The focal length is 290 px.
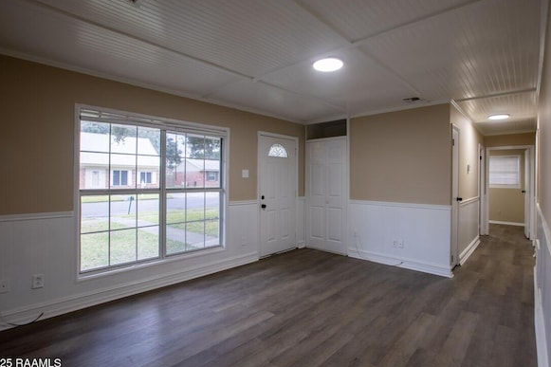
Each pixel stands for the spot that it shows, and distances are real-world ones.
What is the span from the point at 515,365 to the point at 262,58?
3.24m

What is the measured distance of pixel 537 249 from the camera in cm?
338

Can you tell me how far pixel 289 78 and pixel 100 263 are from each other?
2.98m

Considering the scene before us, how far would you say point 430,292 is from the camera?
11.3ft

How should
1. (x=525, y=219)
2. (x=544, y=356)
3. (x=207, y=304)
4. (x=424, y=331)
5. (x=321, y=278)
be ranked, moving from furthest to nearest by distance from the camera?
(x=525, y=219), (x=321, y=278), (x=207, y=304), (x=424, y=331), (x=544, y=356)

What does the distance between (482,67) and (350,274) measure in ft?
9.61

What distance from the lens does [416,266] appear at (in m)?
4.24

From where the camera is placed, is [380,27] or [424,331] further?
[424,331]

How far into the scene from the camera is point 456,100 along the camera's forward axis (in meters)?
3.93

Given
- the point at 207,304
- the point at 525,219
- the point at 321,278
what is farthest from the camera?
the point at 525,219

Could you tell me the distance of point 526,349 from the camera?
7.59ft

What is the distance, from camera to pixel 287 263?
183 inches

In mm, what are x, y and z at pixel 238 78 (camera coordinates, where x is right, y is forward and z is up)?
(-420, 3266, 1206)

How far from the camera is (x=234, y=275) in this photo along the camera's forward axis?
4.07 meters

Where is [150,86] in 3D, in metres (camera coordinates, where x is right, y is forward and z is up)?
(-1.53, 3.51, 1.18)

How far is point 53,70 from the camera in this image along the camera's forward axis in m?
2.85

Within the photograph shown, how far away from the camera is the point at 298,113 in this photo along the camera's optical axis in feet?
16.3

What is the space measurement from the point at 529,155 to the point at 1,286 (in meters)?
9.31

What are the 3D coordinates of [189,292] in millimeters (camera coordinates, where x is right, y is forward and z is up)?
(-1029, 3469, -1303)

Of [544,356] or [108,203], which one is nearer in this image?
[544,356]

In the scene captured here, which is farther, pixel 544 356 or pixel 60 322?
pixel 60 322

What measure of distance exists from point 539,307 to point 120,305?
410 centimetres

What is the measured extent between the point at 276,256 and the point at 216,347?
2.74 metres
